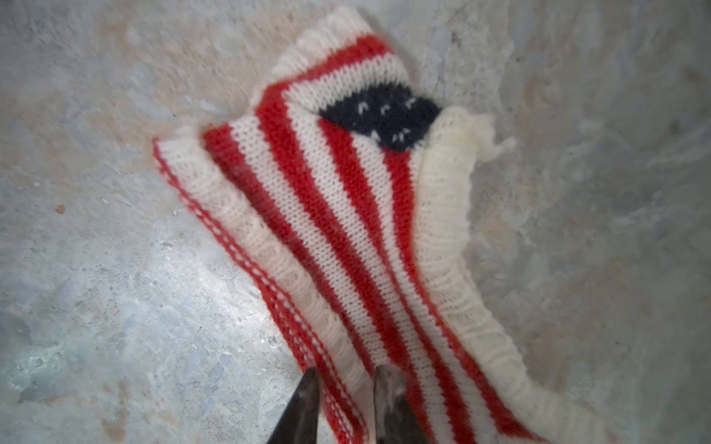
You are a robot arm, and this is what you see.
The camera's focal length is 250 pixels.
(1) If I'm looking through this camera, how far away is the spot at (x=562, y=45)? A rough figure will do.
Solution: Roughly 4 inches from the viewpoint.
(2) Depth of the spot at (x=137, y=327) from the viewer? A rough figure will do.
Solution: Roughly 4 inches from the viewpoint.
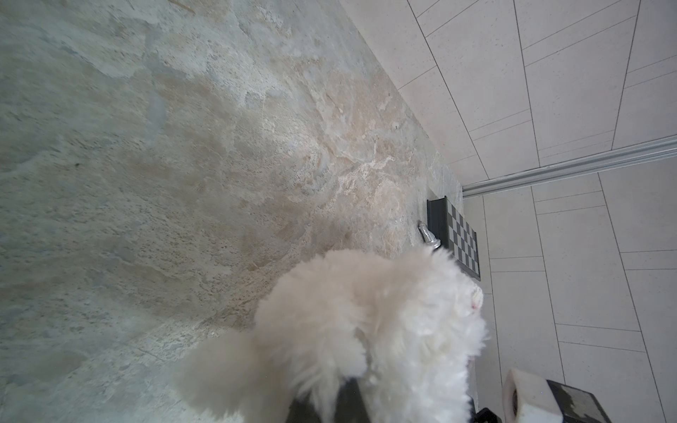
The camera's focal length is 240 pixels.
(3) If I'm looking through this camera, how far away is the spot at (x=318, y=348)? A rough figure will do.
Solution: Roughly 3 inches from the viewpoint.
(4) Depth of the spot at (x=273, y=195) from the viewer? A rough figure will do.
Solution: Roughly 9 inches from the viewpoint.
